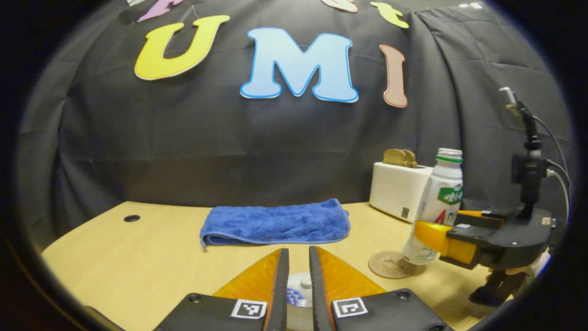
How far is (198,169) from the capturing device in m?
0.565

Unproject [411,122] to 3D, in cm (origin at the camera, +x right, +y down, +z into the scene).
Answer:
(49.5, -21.1, 67.7)

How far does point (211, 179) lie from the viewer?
580 mm

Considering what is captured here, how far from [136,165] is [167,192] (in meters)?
0.171

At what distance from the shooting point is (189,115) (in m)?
0.525

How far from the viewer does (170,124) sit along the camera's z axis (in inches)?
20.26

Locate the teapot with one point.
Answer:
(299,300)

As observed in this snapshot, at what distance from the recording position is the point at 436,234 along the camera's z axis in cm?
17.5

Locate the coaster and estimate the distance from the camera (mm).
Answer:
(390, 263), 279 mm

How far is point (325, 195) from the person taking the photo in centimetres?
66.1

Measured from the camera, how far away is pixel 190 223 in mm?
458

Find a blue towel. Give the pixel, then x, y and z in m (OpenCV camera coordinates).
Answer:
(275, 222), at (-0.045, 0.157, 0.445)

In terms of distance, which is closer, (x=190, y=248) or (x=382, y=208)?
(x=190, y=248)

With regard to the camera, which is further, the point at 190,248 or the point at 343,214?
the point at 343,214

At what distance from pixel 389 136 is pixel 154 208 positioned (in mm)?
929

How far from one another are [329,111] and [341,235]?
43.8 centimetres

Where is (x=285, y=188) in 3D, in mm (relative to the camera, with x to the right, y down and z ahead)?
(-30, 85, 629)

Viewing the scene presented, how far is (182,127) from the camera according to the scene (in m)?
0.527

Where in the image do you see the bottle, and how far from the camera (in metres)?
(440, 205), 0.194 metres

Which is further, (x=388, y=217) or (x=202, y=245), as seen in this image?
(x=388, y=217)

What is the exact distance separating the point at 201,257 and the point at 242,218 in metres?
0.173
